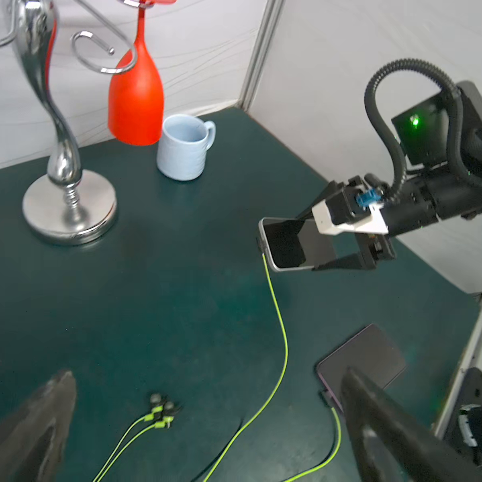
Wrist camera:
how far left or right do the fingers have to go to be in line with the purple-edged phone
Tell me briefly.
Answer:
Something like 25 cm right.
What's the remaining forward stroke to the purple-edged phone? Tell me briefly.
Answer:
Around 23 cm to go.
